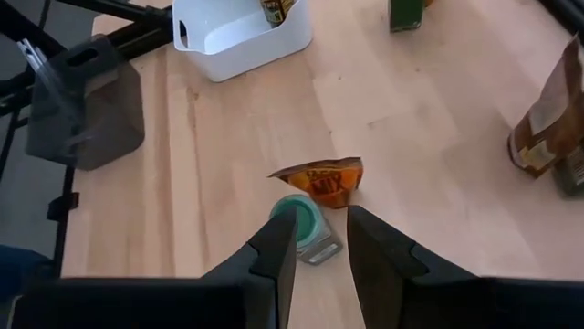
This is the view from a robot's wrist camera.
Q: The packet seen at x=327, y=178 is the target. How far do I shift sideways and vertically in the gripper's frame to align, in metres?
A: Right: 0.023 metres, then down: 0.061 metres
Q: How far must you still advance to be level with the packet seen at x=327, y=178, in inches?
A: 7.0 inches
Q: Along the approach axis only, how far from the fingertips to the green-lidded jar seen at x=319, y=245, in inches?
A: 4.6 inches
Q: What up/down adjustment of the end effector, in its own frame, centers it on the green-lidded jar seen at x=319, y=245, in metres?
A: Down: 0.098 metres
